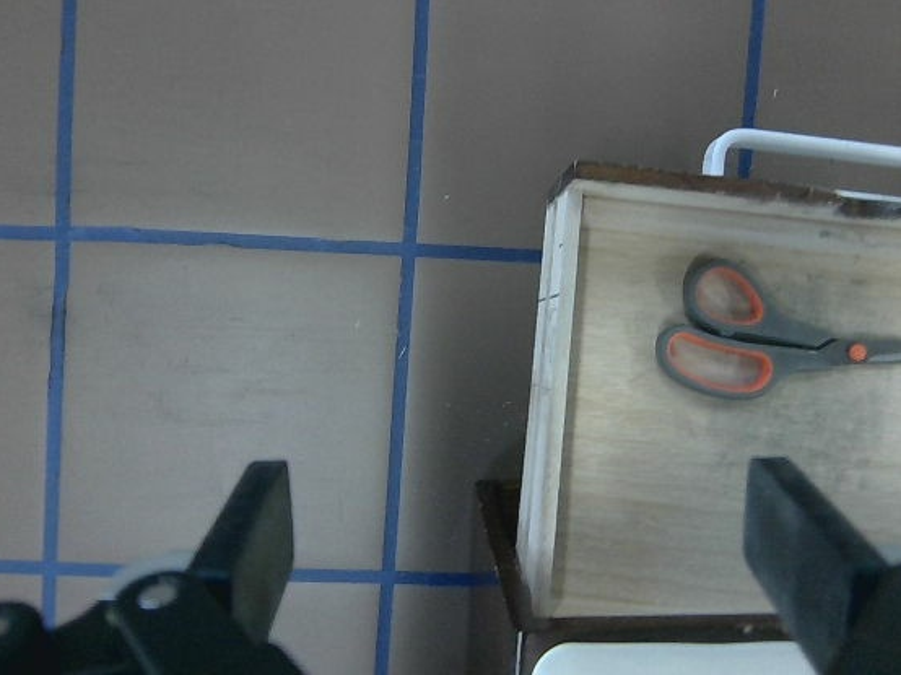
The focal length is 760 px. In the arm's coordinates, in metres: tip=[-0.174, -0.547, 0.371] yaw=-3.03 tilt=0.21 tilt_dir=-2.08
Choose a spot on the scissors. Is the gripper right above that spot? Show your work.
Scissors: pixel (745, 345)
Going straight down, the gripper lands at: (426, 319)
Error right in the image ≈ 0.176 m
Error up in the image ≈ -0.009 m
Image right, in the arm's axes = (cos(yaw), sin(yaw)) = (cos(-3.03), sin(-3.03)) = (-0.994, -0.111)
Image up, in the arm's axes = (-sin(yaw), cos(yaw)) = (0.111, -0.994)
Move = error right × image right + error up × image up = 0.176 × (-0.994, -0.111) + (-0.009) × (0.111, -0.994) = (-0.176, -0.011) m
New position = tip + move = (-0.174, -0.547) + (-0.176, -0.011) = (-0.350, -0.558) m
Length of the move = √((-0.176)² + (-0.011)²) = 0.176 m
Lined up (within 0.02 m)? 0.176 ≥ 0.02, so no
